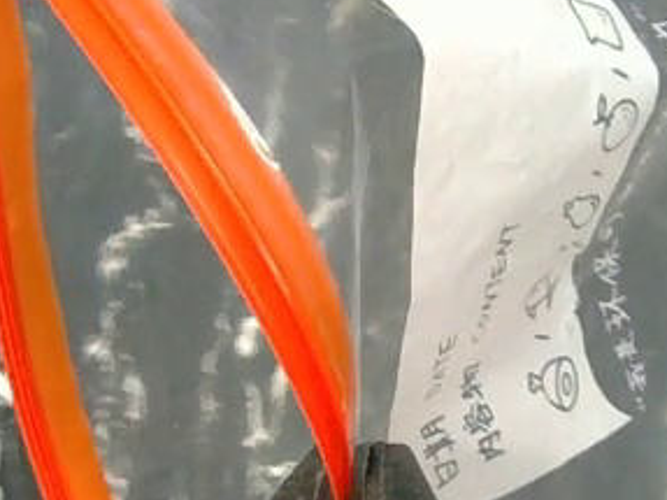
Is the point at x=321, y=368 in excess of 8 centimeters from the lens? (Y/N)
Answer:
Y
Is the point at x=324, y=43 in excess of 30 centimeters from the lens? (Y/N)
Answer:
Y
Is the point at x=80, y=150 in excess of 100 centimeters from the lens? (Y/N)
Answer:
N
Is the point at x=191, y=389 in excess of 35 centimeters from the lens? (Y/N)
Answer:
Y
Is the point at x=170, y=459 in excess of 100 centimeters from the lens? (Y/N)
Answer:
N
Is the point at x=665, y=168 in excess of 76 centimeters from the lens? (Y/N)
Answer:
N
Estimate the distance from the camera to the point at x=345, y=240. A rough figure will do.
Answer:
45 centimeters
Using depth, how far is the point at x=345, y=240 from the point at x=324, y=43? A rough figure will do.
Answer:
9 centimeters
